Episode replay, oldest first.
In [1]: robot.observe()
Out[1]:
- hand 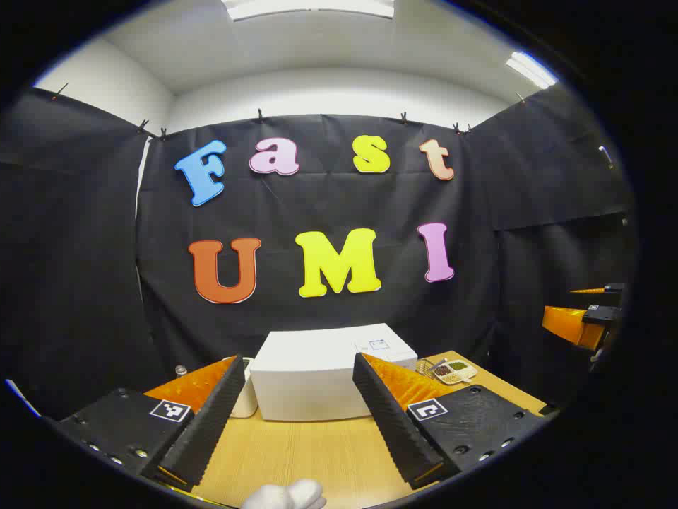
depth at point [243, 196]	85.6 cm.
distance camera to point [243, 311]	80.3 cm.
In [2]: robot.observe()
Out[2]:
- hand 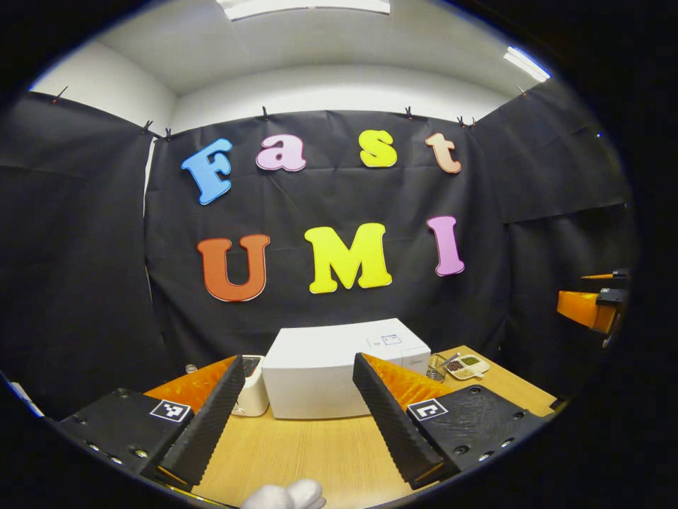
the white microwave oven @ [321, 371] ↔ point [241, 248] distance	62.6 cm.
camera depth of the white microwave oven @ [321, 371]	42.3 cm.
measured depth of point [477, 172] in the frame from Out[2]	95.0 cm.
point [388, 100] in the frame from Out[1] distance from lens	107.0 cm.
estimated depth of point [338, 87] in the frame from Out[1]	102.7 cm.
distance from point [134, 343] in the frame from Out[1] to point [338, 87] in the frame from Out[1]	184.2 cm.
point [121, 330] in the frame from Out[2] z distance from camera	50.0 cm.
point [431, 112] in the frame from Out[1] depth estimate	112.4 cm.
